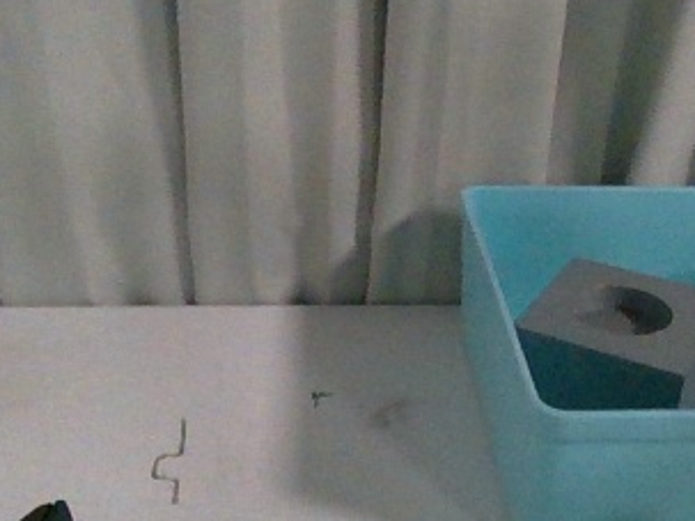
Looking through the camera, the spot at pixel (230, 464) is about 49.5 centimeters away.
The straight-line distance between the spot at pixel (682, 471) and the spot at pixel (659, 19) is 29.3 centimeters.
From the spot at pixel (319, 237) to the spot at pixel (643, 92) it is 22.6 centimeters.
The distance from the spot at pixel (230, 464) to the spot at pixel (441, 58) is 26.0 centimeters.
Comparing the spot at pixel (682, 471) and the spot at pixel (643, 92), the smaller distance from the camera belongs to the spot at pixel (682, 471).
